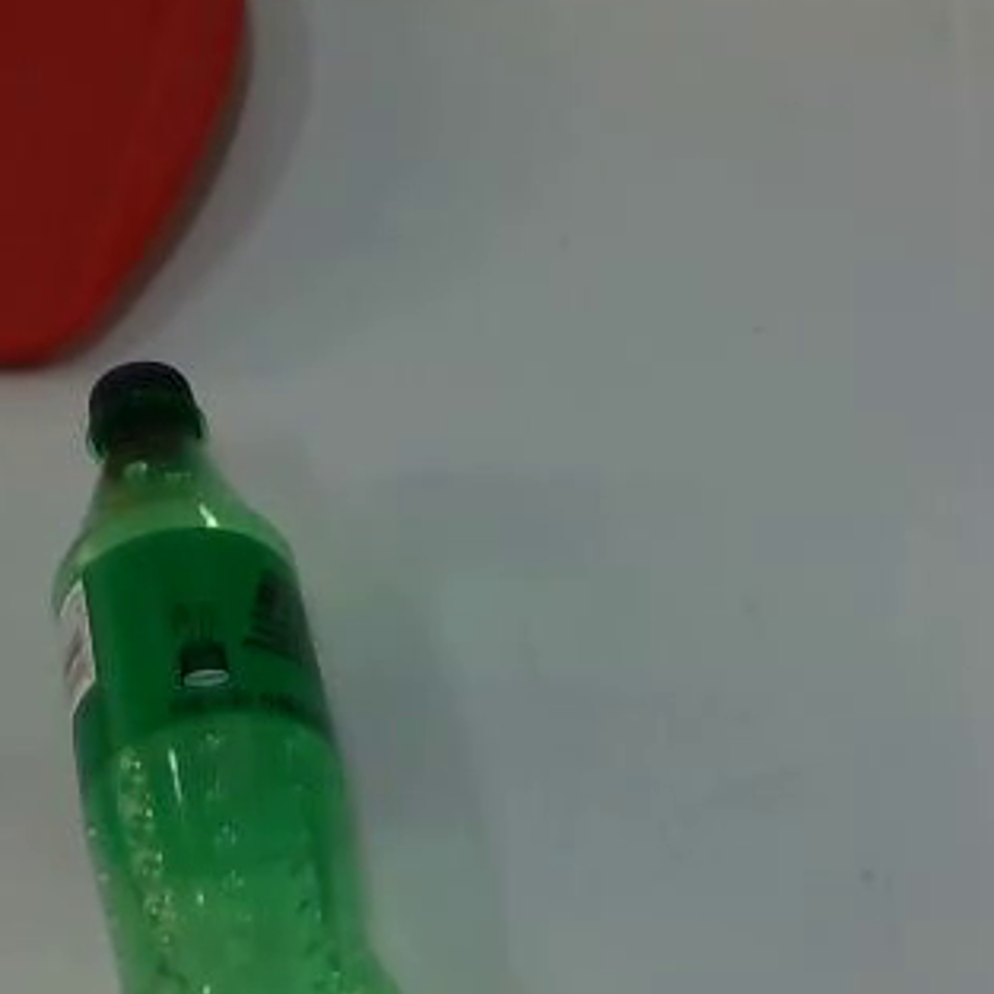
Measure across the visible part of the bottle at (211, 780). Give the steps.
Physical span ≈ 5.5 cm
Opposite edges: (86, 812), (336, 750)
Span in the image = √((336 − 86)² + (812 − 750)²) = 258 px
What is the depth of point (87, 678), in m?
0.44
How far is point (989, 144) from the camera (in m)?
0.64
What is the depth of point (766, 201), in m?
0.63
